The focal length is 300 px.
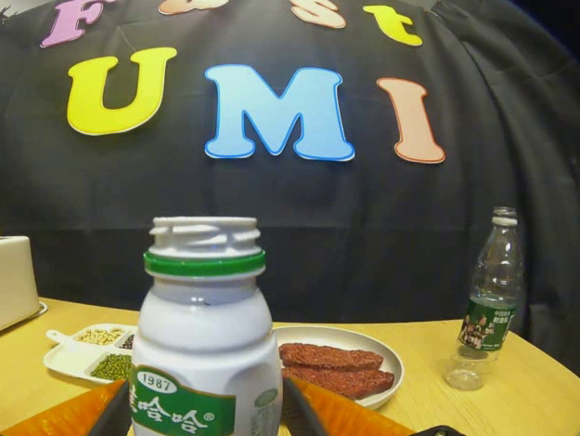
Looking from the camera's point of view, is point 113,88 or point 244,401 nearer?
point 244,401

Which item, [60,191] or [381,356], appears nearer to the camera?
[381,356]

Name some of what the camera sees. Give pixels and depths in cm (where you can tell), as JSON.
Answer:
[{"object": "table", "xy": [499, 421]}, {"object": "bottle", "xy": [203, 385], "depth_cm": 7.2}]

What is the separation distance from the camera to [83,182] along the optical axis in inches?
25.53

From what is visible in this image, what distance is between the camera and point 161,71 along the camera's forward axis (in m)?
0.702

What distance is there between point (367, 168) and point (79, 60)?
938mm

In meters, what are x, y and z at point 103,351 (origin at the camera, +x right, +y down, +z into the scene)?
(-0.216, 0.180, 0.278)

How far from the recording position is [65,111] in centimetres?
66.6

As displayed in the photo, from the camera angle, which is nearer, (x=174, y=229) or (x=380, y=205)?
(x=174, y=229)

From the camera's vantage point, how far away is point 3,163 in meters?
0.628

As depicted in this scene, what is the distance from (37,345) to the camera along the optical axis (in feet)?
0.901

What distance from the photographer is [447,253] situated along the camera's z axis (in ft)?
2.396

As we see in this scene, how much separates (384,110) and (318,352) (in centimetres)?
69.8

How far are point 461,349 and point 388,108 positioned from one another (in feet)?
2.266

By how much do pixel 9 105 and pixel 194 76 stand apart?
677 mm

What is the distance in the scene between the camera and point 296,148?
0.710m

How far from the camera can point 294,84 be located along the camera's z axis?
729mm

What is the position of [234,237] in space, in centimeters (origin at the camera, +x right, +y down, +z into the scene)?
(-1.7, 0.7, 9.1)
